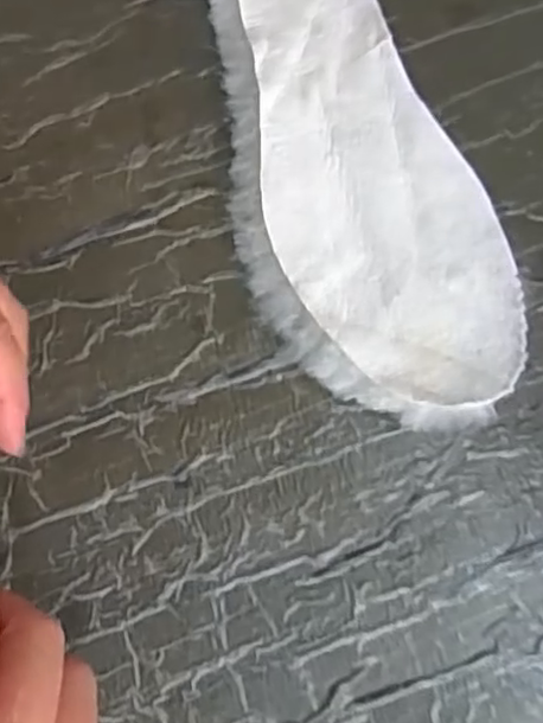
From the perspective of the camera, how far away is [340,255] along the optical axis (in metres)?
0.32

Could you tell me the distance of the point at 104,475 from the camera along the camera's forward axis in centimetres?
30.1

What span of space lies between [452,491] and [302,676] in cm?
9.1

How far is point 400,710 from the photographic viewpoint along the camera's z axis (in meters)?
0.31

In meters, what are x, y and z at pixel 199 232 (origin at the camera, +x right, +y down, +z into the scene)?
(-0.033, -0.058, 0.325)

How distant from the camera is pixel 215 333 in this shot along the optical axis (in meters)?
0.32

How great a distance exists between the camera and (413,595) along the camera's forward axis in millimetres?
315

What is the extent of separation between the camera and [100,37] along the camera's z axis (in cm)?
33.0

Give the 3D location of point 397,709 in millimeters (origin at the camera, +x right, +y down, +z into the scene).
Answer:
(43, 124, 306)

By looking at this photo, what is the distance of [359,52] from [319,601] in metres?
0.23

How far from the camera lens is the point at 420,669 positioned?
31.0 centimetres

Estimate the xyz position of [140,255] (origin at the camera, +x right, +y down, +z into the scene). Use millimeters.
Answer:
(-58, -47, 318)

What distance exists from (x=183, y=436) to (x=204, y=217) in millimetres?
95

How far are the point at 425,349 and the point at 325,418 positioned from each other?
48 mm

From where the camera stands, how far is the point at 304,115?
0.32m

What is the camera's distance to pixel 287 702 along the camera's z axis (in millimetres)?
300

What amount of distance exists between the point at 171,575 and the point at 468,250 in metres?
0.18

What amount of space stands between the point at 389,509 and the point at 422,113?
16.6cm
